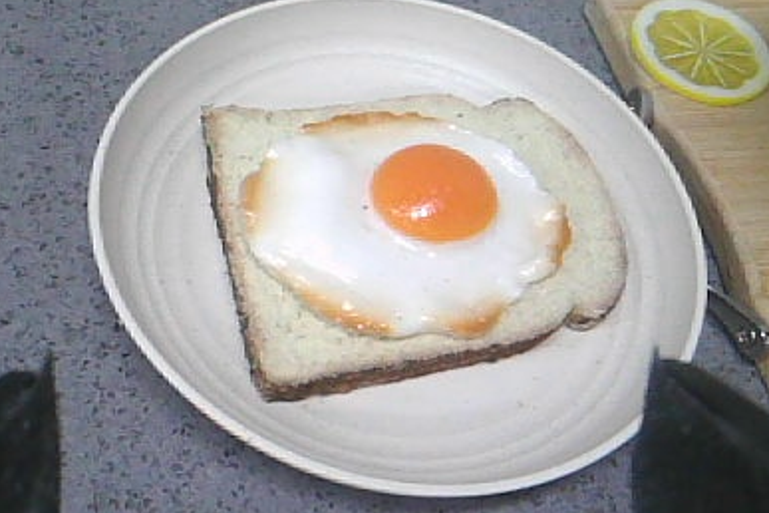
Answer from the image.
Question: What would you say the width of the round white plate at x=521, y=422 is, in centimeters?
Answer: About 19.5 cm.

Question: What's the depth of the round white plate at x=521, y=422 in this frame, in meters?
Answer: Somewhere near 0.294 m.

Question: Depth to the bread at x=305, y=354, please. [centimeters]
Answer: 28.3 cm or so.

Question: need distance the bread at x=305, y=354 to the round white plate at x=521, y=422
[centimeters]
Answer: roughly 6.9 cm

